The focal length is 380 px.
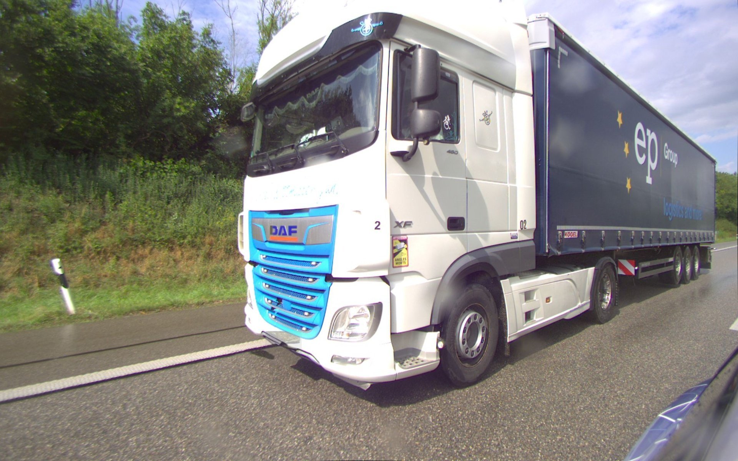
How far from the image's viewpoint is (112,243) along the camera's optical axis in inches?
380

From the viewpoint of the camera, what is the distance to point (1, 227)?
8.81 meters

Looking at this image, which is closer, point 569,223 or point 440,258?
point 440,258

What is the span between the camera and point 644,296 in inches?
302

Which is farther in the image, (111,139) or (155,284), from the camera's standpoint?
(111,139)

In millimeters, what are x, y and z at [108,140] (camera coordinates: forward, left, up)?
(14447, 9687, 3122)

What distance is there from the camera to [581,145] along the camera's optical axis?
5.20 meters

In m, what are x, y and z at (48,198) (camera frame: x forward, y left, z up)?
(9.94, 8.22, 0.71)

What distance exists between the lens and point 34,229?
9.33 m

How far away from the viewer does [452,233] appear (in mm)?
3487

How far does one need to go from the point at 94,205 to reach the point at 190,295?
4.55 meters

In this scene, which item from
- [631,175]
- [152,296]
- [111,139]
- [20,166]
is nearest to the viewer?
[631,175]

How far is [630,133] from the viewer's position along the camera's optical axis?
6963mm

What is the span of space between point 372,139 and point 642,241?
271 inches

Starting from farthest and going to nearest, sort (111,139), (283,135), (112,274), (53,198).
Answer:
(111,139), (53,198), (112,274), (283,135)

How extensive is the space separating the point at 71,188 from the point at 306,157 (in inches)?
417

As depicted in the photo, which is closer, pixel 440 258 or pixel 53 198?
pixel 440 258

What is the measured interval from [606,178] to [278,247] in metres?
5.11

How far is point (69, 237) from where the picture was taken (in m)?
9.27

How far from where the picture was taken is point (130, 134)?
14.9 metres

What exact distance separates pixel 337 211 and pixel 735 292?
10544mm

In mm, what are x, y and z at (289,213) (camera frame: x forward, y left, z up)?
(4217, 828, 131)

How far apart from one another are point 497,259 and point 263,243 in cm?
276
